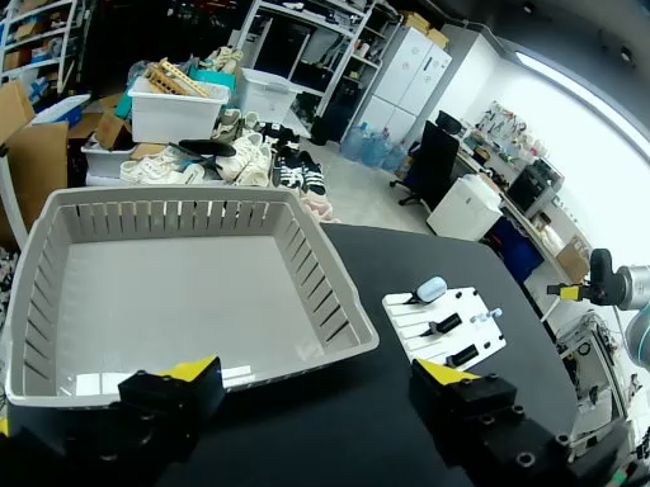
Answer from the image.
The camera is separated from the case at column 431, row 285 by 39.1 cm.
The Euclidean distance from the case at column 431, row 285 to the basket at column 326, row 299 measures 18.6 cm.
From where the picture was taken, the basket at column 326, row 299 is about 30.3 cm away.
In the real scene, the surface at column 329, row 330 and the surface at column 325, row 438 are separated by 12.4 cm, point to point.
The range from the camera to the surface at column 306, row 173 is 98.2 cm.
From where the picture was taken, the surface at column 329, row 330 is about 29.6 cm away.
